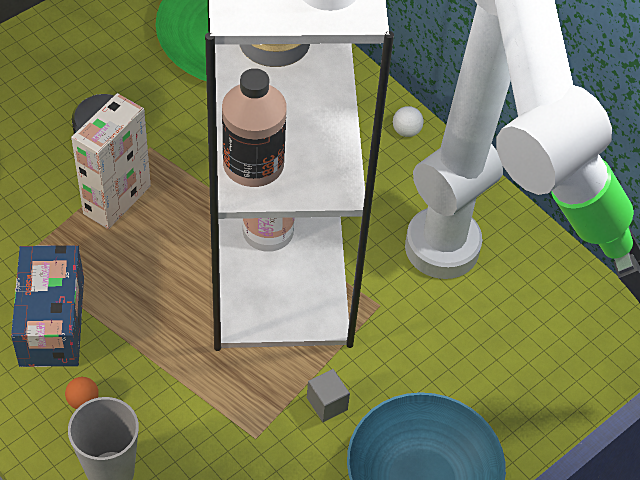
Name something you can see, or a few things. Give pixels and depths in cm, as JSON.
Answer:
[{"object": "box", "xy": [48, 306], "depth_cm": 166.4}, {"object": "cup", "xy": [105, 438], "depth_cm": 161.3}]

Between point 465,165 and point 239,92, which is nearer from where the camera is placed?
point 239,92

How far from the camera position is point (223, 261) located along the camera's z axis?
1.790 metres

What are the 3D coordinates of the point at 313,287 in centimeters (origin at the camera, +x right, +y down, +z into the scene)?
(-0.8, 6.1, 177.3)

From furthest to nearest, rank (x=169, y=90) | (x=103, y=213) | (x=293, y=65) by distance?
(x=169, y=90) → (x=103, y=213) → (x=293, y=65)

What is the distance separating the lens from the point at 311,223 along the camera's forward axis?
72.10 inches

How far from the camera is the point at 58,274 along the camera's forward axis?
1691 millimetres

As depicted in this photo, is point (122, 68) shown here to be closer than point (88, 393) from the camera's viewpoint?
No

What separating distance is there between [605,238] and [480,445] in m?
0.357

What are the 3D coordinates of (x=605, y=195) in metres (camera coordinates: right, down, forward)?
(0.280, -0.044, 1.356)

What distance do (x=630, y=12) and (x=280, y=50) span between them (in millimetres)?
403

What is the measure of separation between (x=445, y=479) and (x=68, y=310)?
0.492m

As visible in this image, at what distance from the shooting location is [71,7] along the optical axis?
2054 millimetres

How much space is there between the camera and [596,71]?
1.690 m

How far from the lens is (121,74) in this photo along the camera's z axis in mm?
1983

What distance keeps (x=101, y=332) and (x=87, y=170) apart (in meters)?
0.204

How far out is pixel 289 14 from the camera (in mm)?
1292

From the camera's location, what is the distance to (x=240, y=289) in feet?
5.794
